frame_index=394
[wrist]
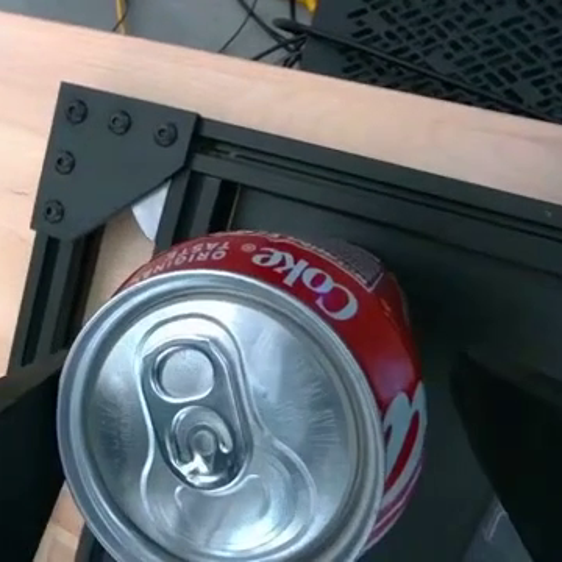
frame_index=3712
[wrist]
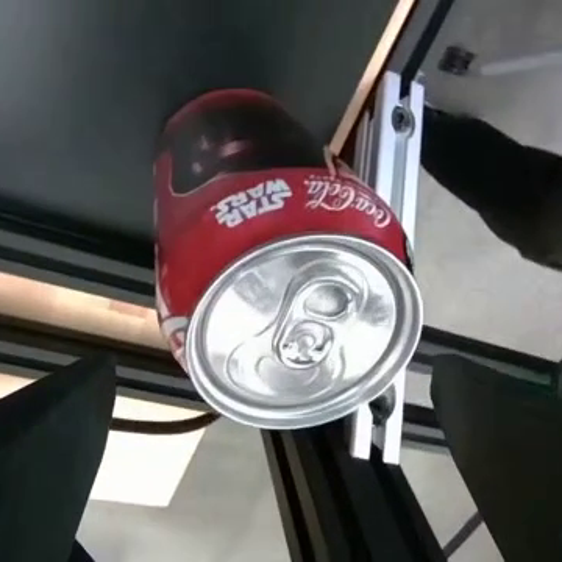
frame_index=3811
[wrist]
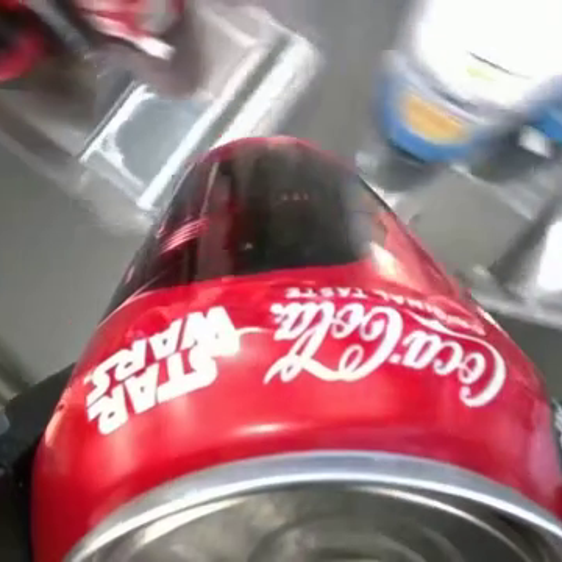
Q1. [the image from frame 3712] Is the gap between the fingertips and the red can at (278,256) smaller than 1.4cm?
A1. nope

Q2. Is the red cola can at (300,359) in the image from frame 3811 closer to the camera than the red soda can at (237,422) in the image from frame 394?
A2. yep

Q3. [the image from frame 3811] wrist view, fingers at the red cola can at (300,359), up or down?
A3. up

